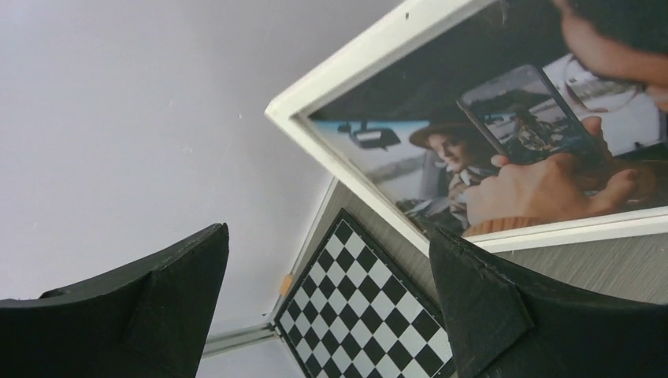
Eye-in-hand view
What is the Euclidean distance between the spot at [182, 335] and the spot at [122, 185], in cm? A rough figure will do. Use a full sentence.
From the spot at [182, 335] to the spot at [122, 185] it is 43 centimetres.
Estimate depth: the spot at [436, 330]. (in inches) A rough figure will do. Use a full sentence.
The depth of the spot at [436, 330] is 20 inches.
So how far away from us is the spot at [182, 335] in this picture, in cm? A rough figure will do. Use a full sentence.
Relative to the camera, the spot at [182, 335] sits at a depth of 10 centimetres.
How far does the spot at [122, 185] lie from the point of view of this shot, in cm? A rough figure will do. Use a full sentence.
Measured from the camera, the spot at [122, 185] is 46 centimetres away.
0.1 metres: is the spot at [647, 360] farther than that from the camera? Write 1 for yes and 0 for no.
0
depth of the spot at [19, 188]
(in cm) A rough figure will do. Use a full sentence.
The z-distance from the camera to the spot at [19, 188] is 39 centimetres.
